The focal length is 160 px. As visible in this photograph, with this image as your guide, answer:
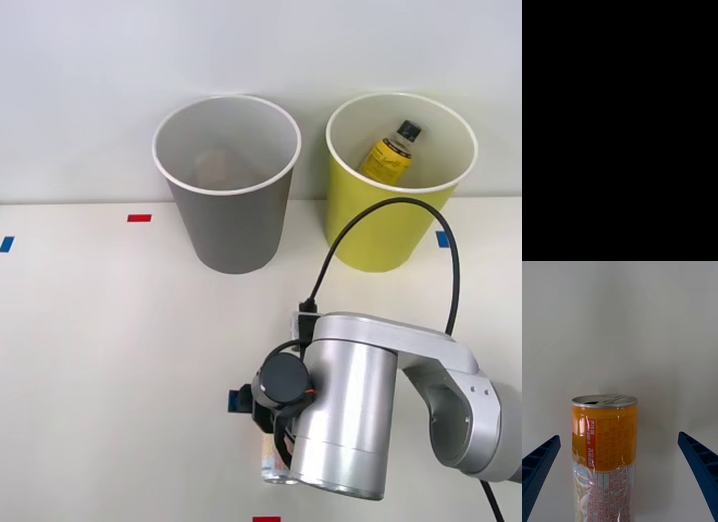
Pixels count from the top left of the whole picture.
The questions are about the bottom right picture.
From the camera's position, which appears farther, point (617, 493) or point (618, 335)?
point (618, 335)

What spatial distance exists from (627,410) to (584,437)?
0.114 feet

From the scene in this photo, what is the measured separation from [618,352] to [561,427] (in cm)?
9.3

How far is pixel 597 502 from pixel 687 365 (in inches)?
5.15

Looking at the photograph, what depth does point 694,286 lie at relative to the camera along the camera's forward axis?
136mm

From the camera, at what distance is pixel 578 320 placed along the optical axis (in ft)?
0.48

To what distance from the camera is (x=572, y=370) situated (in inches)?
6.04

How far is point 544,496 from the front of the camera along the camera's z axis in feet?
0.56

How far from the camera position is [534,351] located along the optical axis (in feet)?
0.51

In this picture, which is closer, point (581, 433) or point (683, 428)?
point (581, 433)

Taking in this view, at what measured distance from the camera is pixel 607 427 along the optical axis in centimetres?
10.7

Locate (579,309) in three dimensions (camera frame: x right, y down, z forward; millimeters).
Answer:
(-37, -76, 147)

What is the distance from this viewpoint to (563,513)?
0.560 ft

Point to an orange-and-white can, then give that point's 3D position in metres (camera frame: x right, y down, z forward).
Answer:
(603, 456), at (-0.010, 0.043, 0.107)

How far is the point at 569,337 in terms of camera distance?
15.0 centimetres

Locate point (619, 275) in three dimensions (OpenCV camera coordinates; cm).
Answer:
(0.0, -10.3, 14.0)

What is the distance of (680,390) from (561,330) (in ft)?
0.41
